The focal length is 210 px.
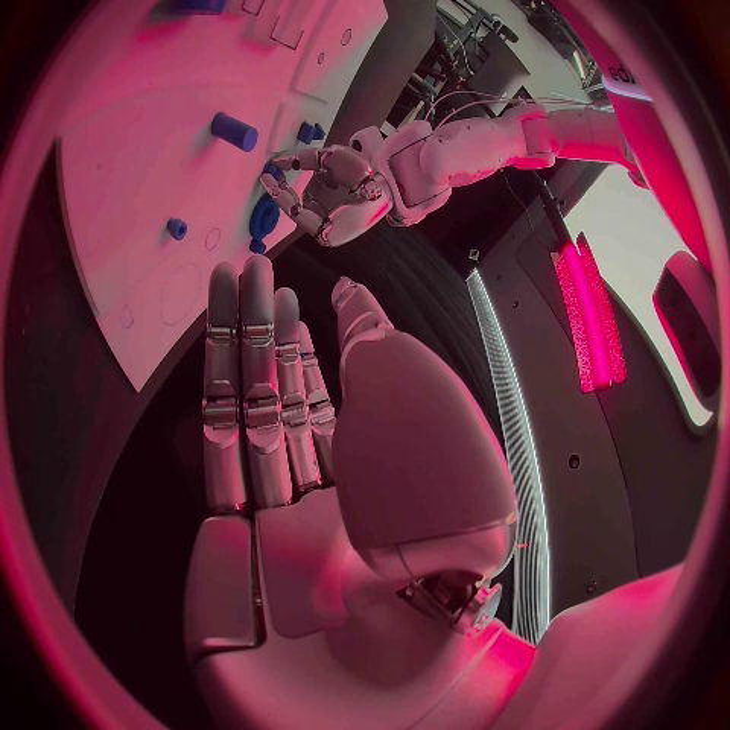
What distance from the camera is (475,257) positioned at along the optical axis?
286.9 centimetres

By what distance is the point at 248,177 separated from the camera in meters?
0.180

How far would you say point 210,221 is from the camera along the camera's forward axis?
0.535 feet

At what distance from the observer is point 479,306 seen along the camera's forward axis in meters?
2.631

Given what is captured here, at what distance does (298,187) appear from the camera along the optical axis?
12.40 inches

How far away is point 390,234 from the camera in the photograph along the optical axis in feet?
5.844

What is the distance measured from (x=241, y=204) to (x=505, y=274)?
10.457 ft

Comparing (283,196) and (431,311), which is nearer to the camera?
(283,196)

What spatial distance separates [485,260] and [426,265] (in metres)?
1.606

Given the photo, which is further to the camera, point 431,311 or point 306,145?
point 431,311

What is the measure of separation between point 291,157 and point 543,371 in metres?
2.271

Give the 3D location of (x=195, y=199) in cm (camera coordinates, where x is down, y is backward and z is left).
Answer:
(-12.0, -12.7, 14.9)

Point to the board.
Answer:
[107,228]

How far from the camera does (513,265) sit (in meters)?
2.249

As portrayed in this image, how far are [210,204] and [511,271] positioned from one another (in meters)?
3.205

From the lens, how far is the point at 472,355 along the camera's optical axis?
1849 mm

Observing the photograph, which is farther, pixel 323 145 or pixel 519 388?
pixel 519 388

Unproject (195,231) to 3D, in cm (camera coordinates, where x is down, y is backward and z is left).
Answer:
(-10.7, -15.0, 16.5)
